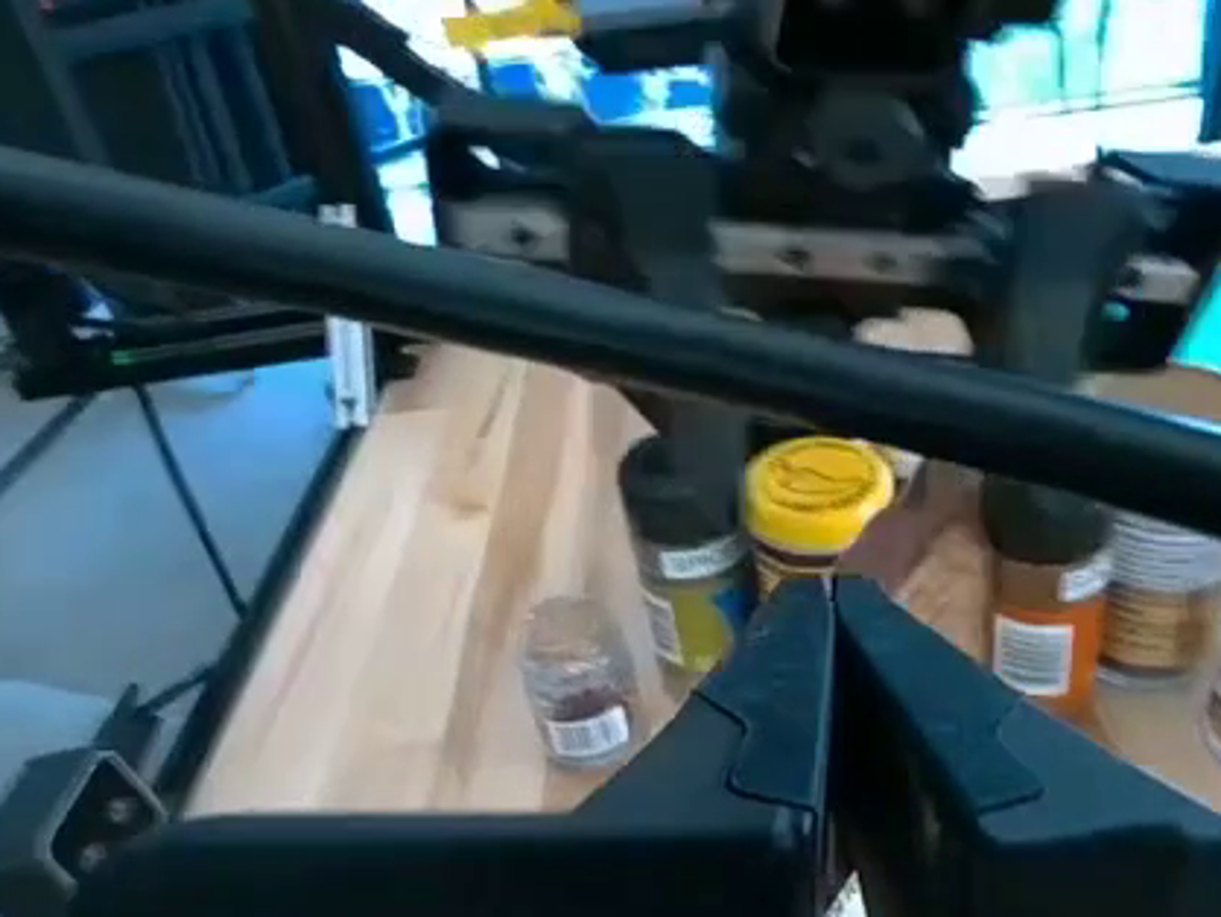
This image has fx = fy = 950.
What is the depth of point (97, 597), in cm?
162.2
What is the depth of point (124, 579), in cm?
165.3
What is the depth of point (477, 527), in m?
0.493
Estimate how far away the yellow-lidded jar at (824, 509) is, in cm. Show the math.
Actual span ≈ 4.5 cm
Edges: (747, 524), (888, 497)
Span in the image = √((888 − 747)² + (524 − 497)²) = 144 px
Distance = focal length × actual span ÷ span in the image = 950 × 4.5 ÷ 144 = 29.7 cm
